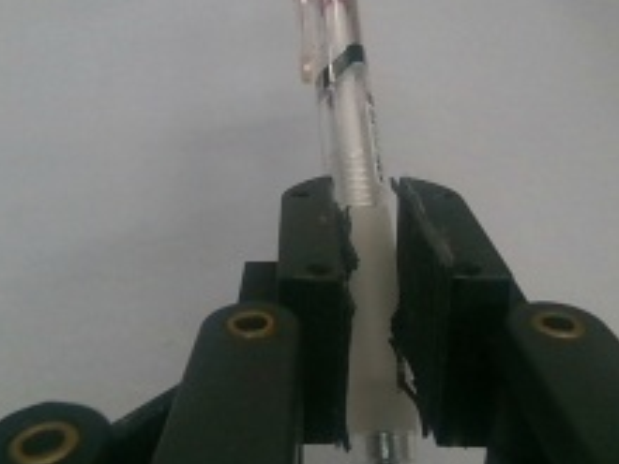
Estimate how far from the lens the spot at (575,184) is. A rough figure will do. 8 inches
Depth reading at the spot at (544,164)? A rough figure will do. 8 inches
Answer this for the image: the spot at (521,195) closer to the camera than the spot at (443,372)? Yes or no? no
